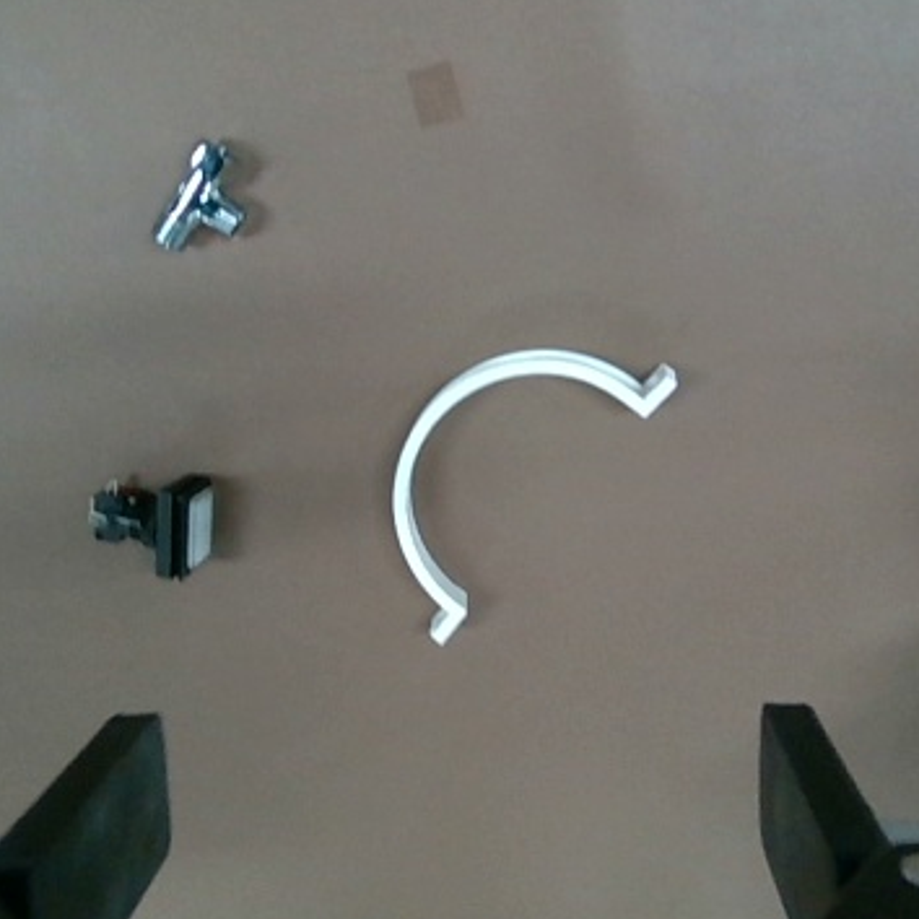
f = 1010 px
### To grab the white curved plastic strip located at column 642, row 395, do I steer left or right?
Right

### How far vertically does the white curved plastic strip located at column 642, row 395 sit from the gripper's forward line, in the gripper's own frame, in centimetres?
0.4cm up

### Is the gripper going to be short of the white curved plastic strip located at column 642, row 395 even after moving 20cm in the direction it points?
Yes

